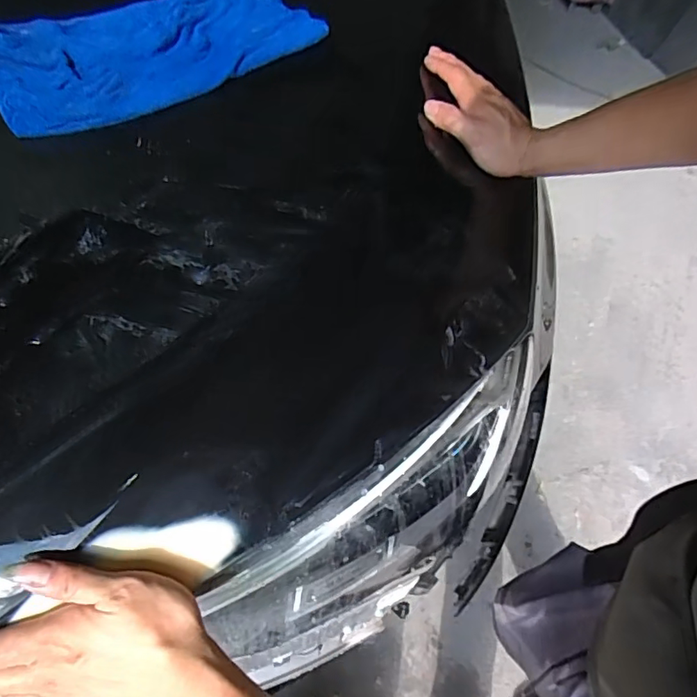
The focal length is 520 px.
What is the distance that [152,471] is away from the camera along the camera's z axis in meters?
0.330

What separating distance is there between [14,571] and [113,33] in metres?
0.530

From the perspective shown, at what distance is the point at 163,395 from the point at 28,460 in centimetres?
9.4

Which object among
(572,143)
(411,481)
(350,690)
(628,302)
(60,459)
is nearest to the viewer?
(60,459)

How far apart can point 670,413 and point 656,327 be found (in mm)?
487

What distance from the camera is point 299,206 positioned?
0.451m

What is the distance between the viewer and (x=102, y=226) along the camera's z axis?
0.400m

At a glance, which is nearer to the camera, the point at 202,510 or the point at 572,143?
the point at 202,510

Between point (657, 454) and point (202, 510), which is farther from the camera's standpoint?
point (657, 454)

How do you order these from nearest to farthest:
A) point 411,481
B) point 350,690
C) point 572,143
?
point 411,481
point 572,143
point 350,690

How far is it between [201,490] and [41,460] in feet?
0.346

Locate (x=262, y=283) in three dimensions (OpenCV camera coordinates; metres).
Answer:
(-0.069, -0.050, 0.401)

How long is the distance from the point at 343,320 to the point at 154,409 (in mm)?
158

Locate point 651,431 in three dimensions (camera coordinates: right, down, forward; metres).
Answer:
(0.940, 0.268, 1.734)

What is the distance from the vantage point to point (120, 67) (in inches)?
19.23

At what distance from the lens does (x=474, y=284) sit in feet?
1.596

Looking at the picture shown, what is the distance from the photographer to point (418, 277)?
456mm

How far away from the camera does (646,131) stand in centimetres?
48.7

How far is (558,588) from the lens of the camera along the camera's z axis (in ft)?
1.928

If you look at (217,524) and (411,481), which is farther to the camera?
(411,481)

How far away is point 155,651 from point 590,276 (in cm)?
236.6

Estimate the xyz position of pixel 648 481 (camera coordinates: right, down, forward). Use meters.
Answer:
(0.854, 0.389, 1.583)

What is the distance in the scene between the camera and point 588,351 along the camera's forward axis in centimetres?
195.7
